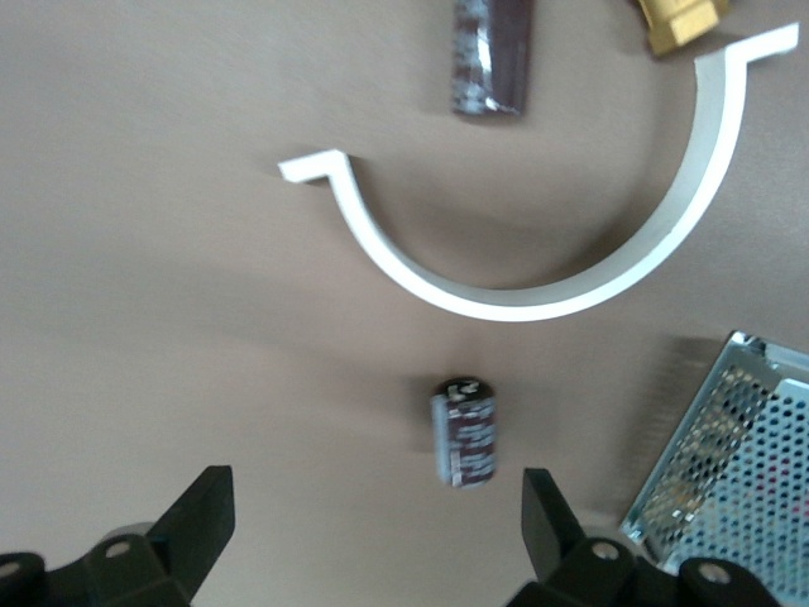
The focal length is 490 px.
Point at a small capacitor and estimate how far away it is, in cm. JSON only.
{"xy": [467, 434], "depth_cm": 23.1}
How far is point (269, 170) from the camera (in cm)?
22.1
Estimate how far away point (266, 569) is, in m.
0.30
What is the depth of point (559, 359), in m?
0.24
